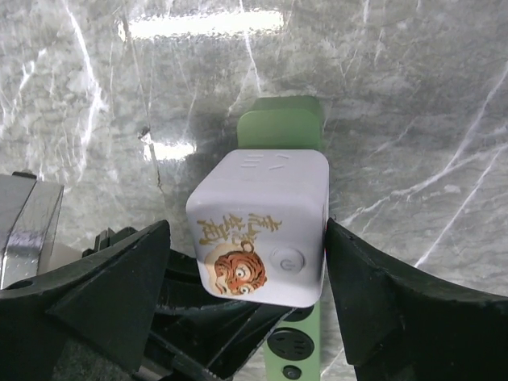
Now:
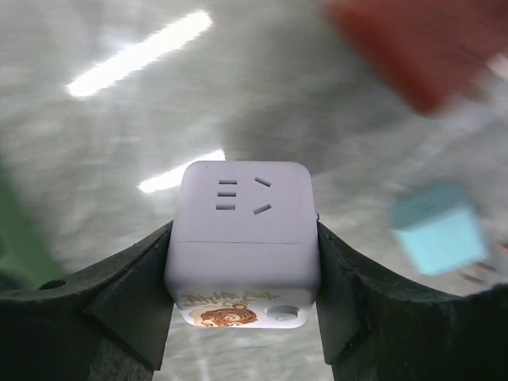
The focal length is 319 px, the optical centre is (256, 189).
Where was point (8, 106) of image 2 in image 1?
[369, 113]
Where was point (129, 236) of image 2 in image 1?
hidden
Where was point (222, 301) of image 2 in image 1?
moved
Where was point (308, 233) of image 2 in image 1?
moved
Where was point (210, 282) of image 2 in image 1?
moved
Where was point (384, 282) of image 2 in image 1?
on the gripper
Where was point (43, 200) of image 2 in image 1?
hidden
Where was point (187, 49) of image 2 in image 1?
out of view
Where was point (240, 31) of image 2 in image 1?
out of view
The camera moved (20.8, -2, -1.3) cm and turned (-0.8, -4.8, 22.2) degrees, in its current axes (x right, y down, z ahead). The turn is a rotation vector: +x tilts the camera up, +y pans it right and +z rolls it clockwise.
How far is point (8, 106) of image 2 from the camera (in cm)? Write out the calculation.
Same point in image 1: (369, 113)
Lens distortion: small
Corrected for the turn = (369, 113) rotated by (0.8, 4.8, -22.2) degrees = (360, 62)
Parallax in x = 360 − 8 = 352 px
Pixels from centre = 360 − 256 = 104 px
Depth = (focal length × move right − pixels from centre × move ahead) / parallax = (319 × 20.8 − 104 × (-1.3)) / 352 = (6635.2 − (-135.2)) / 352 = 6770.4 / 352 = 19.2 cm
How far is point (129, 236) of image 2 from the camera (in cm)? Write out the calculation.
Same point in image 1: hidden, so can't triangulate
Depth by eye ≈ 23.9 cm
